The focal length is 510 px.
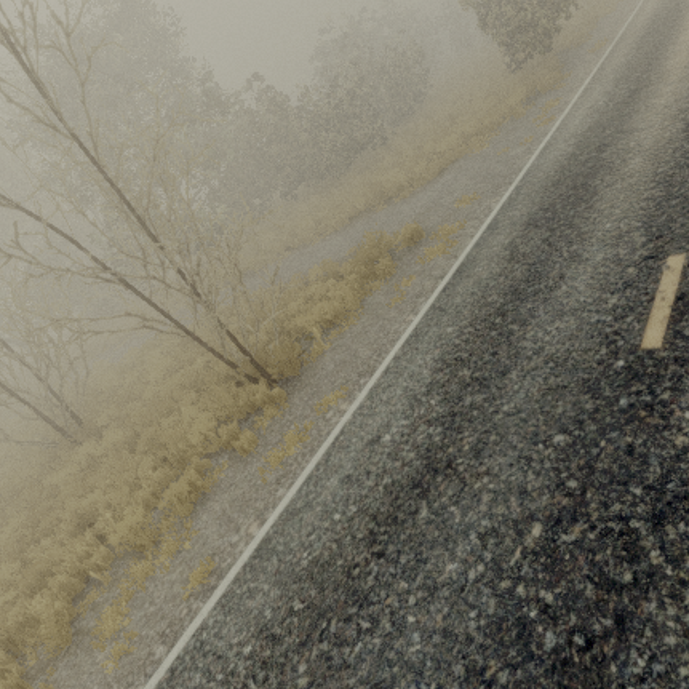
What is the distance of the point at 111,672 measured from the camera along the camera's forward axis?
603cm

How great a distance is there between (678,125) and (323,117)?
16.7 m

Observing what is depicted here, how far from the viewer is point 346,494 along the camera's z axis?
570 centimetres

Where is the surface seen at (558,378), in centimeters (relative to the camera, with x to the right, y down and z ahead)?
(212, 30, 508)

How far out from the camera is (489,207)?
10.4 m

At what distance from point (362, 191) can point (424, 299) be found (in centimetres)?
1109

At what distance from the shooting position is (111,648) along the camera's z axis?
21.0ft

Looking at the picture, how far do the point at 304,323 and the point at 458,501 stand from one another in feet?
18.7

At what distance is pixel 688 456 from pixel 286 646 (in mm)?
3508

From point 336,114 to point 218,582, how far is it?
20319mm

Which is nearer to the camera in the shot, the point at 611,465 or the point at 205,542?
the point at 611,465

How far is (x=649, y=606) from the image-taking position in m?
3.21

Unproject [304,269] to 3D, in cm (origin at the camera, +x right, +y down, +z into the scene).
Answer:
(-122, -241, 1572)

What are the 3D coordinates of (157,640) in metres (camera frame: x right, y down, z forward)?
(-2.01, 3.14, 6.03)

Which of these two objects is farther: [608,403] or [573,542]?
[608,403]

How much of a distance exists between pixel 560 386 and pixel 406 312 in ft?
13.4

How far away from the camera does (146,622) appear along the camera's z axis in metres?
6.39

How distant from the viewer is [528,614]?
3.59m

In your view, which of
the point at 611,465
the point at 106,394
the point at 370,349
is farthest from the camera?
the point at 106,394

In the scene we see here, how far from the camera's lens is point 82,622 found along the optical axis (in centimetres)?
717

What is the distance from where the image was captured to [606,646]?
3.19 meters

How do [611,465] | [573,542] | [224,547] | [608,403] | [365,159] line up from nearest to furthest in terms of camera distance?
[573,542], [611,465], [608,403], [224,547], [365,159]

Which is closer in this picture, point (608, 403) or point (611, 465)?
point (611, 465)
